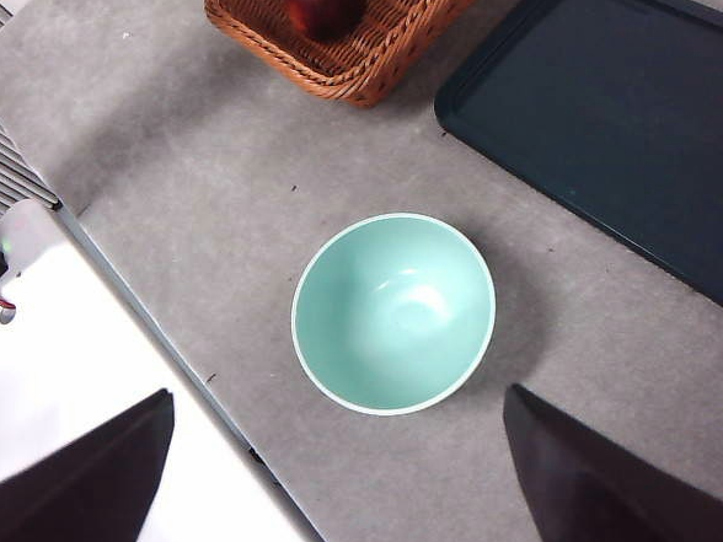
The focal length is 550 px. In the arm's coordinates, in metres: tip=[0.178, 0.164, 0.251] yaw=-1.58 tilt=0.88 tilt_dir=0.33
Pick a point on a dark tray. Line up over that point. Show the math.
Dark tray: pixel (606, 113)
Where the gripper would land: (487, 487)
Error right in the picture ~ 0.103 m
Error up in the picture ~ 0.227 m
Picture right, in the arm's axes = (cos(yaw), sin(yaw)) = (cos(-1.58), sin(-1.58)) = (-0.009, -1.000)
Picture up, in the arm's axes = (-sin(yaw), cos(yaw)) = (1.000, -0.009)
Move = error right * picture right + error up * picture up = 0.103 * (-0.009, -1.000) + 0.227 * (1.000, -0.009) = (0.226, -0.105) m
Goal = tip + move = (0.178, 0.164) + (0.226, -0.105) = (0.404, 0.059) m
Distance to move = sqrt(0.226**2 + (-0.105)**2) = 0.249 m
Lined up already (within 0.02 m)? 0.249 >= 0.02, so no
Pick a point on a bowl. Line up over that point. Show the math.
Bowl: pixel (394, 312)
Where the gripper would land: (487, 487)
Error right in the picture ~ -0.048 m
Error up in the picture ~ 0.109 m
Picture right, in the arm's axes = (cos(yaw), sin(yaw)) = (cos(-1.58), sin(-1.58)) = (-0.009, -1.000)
Picture up, in the arm's axes = (-sin(yaw), cos(yaw)) = (1.000, -0.009)
Move = error right * picture right + error up * picture up = -0.048 * (-0.009, -1.000) + 0.109 * (1.000, -0.009) = (0.109, 0.047) m
Goal = tip + move = (0.178, 0.164) + (0.109, 0.047) = (0.287, 0.211) m
Distance to move = sqrt(0.109**2 + 0.047**2) = 0.119 m
Lined up already (within 0.02 m)? 0.119 >= 0.02, so no
